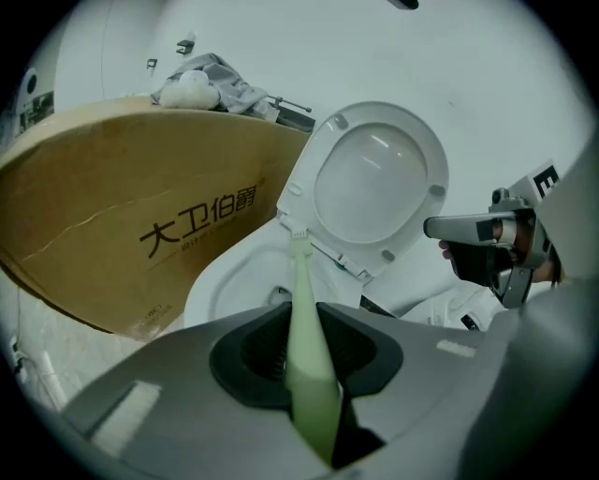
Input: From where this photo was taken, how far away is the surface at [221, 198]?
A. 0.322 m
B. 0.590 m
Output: A.
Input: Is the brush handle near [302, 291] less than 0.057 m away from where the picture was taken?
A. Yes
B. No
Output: B.
